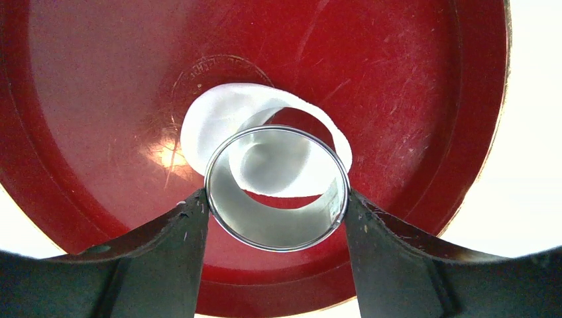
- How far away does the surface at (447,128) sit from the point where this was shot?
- Approx. 17.4 centimetres.
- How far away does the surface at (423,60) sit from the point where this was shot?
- Approx. 16.2 centimetres.
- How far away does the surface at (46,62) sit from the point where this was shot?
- Approx. 17.6 centimetres.
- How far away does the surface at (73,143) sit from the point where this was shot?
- Approx. 19.6 centimetres.
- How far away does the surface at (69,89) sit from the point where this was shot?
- Approx. 18.1 centimetres.
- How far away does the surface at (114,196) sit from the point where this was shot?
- Approx. 21.0 centimetres.
